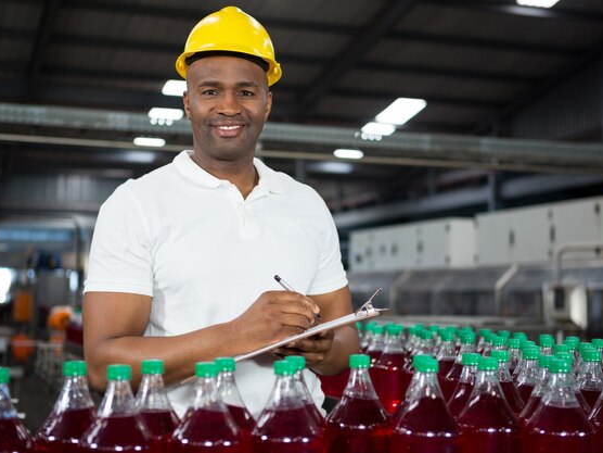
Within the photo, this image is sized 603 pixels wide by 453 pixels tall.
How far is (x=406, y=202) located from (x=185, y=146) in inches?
375

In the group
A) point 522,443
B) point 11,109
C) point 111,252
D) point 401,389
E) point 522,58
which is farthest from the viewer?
point 522,58

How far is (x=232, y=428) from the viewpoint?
40.1 inches

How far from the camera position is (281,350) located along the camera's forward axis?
4.65 feet

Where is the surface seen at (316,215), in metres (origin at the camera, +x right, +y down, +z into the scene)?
(0.03, -0.02, 1.72)

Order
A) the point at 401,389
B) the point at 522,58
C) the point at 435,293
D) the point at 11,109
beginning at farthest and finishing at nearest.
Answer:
the point at 522,58
the point at 435,293
the point at 11,109
the point at 401,389

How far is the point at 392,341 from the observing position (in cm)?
215

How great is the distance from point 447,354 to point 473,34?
814cm

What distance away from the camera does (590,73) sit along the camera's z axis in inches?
403

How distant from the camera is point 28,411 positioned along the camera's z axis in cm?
611

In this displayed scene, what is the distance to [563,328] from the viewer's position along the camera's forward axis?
16.8 ft

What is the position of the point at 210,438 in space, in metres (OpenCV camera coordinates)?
(-0.12, 0.27, 1.01)

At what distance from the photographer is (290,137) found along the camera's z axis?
18.2ft

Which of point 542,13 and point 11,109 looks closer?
point 11,109

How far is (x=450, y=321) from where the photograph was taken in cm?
518

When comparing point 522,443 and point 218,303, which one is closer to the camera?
point 522,443

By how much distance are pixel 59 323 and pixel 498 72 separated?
6.60 meters

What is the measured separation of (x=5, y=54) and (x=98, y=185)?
720 cm

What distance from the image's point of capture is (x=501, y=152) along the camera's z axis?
20.3ft

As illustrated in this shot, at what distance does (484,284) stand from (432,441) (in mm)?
6904

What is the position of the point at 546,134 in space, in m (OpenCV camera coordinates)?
(3.54, -1.33, 11.09)

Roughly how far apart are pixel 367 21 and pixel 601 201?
11.6 ft

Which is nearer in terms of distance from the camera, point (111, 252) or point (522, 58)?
point (111, 252)
